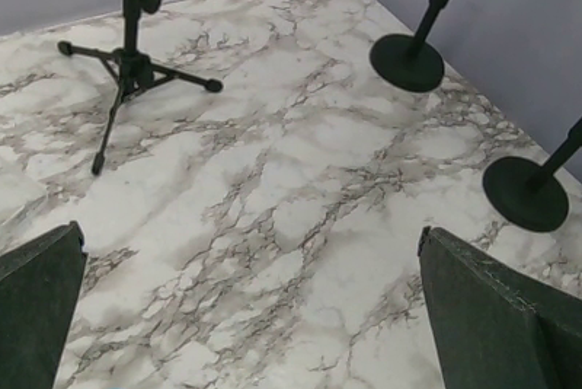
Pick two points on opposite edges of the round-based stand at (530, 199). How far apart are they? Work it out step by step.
Actual span ≈ 10.5 cm
Opposite edges: (495, 163), (557, 226)
Span in the image = √((557 − 495)² + (226 − 163)²) = 88 px
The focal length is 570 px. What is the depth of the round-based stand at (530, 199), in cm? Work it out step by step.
Distance = focal length × actual span / span in the image = 570 × 10.5 / 88 = 68.0 cm
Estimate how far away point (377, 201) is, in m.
0.650
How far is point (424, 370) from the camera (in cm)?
53.2
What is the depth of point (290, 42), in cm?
79.8
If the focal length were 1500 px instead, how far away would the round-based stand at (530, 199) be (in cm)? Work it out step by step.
Distance = focal length × actual span / span in the image = 1500 × 10.5 / 88 = 179.0 cm
